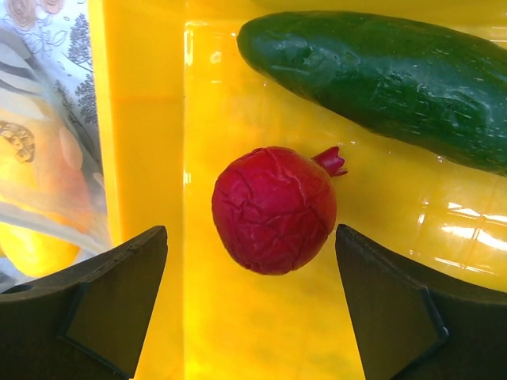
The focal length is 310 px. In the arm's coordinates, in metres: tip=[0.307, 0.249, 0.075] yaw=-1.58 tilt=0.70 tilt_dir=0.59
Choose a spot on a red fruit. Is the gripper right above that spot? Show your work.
Red fruit: at (273, 201)
Going straight down, the gripper lands at: (250, 233)
Gap right in the image ≈ 0.012 m
Gap up in the image ≈ 0.018 m
Image right, in the arm's axes = (cos(yaw), sin(yaw)) = (cos(-1.58), sin(-1.58)) = (-0.009, -1.000)
Image up, in the arm's axes = (-sin(yaw), cos(yaw)) = (1.000, -0.009)
Move = gap right × image right + gap up × image up = 0.012 × (-0.009, -1.000) + 0.018 × (1.000, -0.009) = (0.018, -0.012) m
Target = tip + move = (0.307, 0.249) + (0.018, -0.012) = (0.325, 0.237) m
Length of the move = √(0.018² + (-0.012)²) = 0.022 m
Lined up (within 0.02 m)? 0.022 ≥ 0.02, so no
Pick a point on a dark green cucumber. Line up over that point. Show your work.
Dark green cucumber: at (425, 85)
Going straight down, the gripper lands at: (250, 233)
Gap right in the image ≈ 0.065 m
Gap up in the image ≈ 0.068 m
Image right, in the arm's axes = (cos(yaw), sin(yaw)) = (cos(-1.58), sin(-1.58)) = (-0.009, -1.000)
Image up, in the arm's axes = (-sin(yaw), cos(yaw)) = (1.000, -0.009)
Move = gap right × image right + gap up × image up = 0.065 × (-0.009, -1.000) + 0.068 × (1.000, -0.009) = (0.067, -0.066) m
Target = tip + move = (0.307, 0.249) + (0.067, -0.066) = (0.374, 0.183) m
Length of the move = √(0.067² + (-0.066)²) = 0.094 m
Lined up already (within 0.02 m)? 0.094 ≥ 0.02, so no
